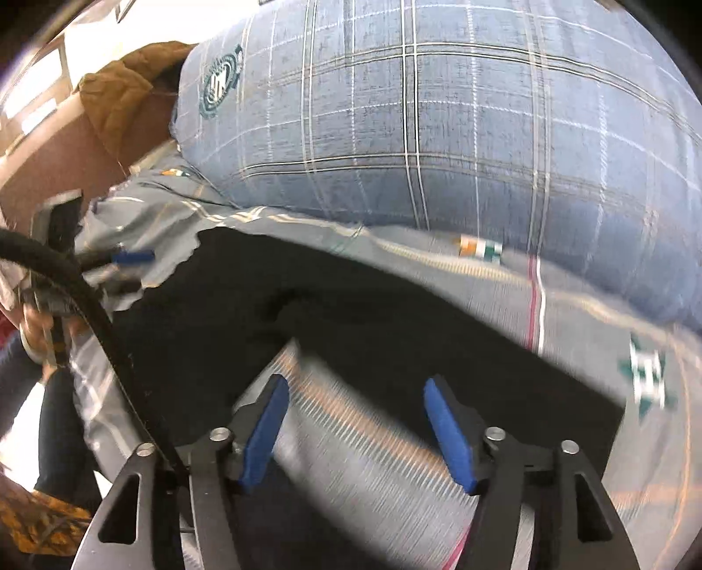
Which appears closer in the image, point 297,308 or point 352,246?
point 297,308

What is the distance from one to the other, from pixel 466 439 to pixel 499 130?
1.018 feet

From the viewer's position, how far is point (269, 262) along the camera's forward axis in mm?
300

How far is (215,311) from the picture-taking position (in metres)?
0.28

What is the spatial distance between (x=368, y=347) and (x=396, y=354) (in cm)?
2.3

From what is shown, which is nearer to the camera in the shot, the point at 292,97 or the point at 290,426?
the point at 290,426

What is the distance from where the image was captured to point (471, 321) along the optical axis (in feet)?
0.68

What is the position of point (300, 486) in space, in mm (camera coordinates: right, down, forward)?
(-36, 122, 158)

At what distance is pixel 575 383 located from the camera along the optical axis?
0.495 ft

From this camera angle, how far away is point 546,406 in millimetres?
149

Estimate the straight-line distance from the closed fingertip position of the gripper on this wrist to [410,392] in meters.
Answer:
0.07

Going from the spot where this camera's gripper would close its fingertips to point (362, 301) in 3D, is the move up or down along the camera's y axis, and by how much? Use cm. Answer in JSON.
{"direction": "up", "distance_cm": 4.4}

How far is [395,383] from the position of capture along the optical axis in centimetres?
19.1

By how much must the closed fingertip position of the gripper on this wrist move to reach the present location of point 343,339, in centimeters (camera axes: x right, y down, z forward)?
(-0.7, -1.3, 9.0)

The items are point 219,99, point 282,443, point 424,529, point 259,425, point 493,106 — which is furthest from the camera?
point 219,99

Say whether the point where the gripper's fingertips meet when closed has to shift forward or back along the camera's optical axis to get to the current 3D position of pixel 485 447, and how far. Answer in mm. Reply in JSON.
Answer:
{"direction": "back", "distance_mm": 62}

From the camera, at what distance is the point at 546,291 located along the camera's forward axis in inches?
9.06

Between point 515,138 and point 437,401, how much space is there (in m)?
0.29

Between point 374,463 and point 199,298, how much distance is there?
269 mm

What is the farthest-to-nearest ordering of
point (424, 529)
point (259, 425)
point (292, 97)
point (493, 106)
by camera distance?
1. point (292, 97)
2. point (493, 106)
3. point (424, 529)
4. point (259, 425)

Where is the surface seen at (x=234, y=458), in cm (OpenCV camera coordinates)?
(-3.4, 4.3, 6.5)

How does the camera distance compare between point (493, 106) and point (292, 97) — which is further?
point (292, 97)

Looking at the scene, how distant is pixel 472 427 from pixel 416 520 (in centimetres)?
11.0

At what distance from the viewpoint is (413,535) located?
0.407 feet

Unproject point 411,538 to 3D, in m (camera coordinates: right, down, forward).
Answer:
(0.038, 0.144, 0.123)

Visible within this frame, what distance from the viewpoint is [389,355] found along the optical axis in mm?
203

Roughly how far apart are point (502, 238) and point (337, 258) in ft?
0.68
